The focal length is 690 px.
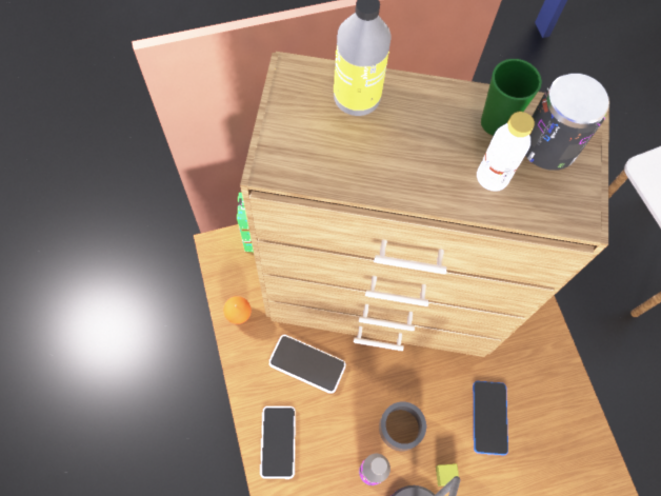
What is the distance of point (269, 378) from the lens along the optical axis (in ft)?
5.050

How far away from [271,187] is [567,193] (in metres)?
0.418

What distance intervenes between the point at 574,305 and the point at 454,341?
1199mm

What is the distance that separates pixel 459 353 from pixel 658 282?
134.5 cm

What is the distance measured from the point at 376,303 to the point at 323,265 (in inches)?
7.61

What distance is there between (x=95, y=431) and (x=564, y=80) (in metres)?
1.955

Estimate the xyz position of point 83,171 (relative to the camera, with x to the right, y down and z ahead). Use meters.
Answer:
(-0.945, -0.294, 2.648)

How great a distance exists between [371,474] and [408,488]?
149mm

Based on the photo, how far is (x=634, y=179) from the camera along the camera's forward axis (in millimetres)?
2191

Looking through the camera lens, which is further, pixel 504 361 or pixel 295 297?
pixel 504 361

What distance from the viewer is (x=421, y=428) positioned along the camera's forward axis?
1.468 m

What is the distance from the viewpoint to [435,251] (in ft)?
3.411

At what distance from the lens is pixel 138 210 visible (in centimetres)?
259.6

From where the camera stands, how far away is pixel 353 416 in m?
1.515

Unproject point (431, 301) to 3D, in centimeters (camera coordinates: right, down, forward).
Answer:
(18.3, 9.8, 127.0)

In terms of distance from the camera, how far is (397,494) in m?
1.444

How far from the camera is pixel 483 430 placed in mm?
1505

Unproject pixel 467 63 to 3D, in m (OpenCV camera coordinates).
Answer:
(0.347, -0.465, 1.735)

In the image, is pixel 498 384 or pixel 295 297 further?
pixel 498 384

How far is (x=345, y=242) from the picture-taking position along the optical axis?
1.067 metres
